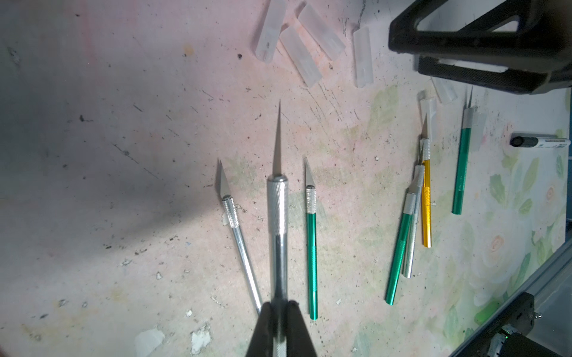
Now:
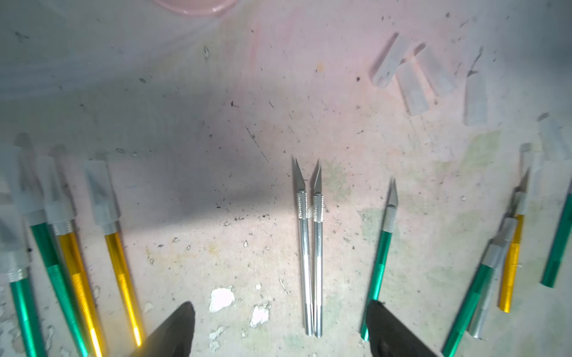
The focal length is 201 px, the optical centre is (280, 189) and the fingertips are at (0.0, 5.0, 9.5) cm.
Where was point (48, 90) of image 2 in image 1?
out of view
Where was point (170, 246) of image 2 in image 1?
[58, 312]
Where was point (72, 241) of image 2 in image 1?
out of view
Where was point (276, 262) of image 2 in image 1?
[202, 282]
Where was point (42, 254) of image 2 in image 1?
out of view
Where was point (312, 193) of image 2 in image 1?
[220, 198]
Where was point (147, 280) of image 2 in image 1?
out of view
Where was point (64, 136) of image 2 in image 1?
out of view
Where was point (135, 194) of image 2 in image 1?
out of view
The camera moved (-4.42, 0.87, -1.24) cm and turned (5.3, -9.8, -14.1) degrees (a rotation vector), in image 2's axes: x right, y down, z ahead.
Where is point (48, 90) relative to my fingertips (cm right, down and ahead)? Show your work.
In image 1: out of view, so can't triangulate
Depth: about 12.6 cm
Right of the camera: about -14.5 cm
Down from the camera: about -5.9 cm
From the fingertips = (right, down, depth) - fingertips = (-14.5, -5.9, 12.6) - (0.0, 5.0, 9.5) = (-14.5, -10.9, 3.1) cm
Between the fingers? no
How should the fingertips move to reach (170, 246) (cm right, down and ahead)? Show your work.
In image 1: (58, 312)
Lens distortion: small
Corrected for the turn = (58, 312) rotated by (-5.3, 9.8, 14.1) degrees = (94, 268)
Parallax in x = 94 - 170 = -76 px
Pixels from centre = 94 - 280 = -186 px
Depth = (focal length * move right - pixels from centre * move ahead) / parallax = (201 * (-4.42) - (-186) * (-1.24)) / (-76) = (-888.42 - 230.64) / (-76) = -1119.06 / (-76) = 14.7 cm
Right of the camera: about -8.0 cm
Down from the camera: about 3.9 cm
From the fingertips = (right, down, depth) - fingertips = (-8.0, 3.9, 14.7) - (0.0, 5.0, 9.5) = (-8.0, -1.1, 5.2) cm
Between the fingers? no
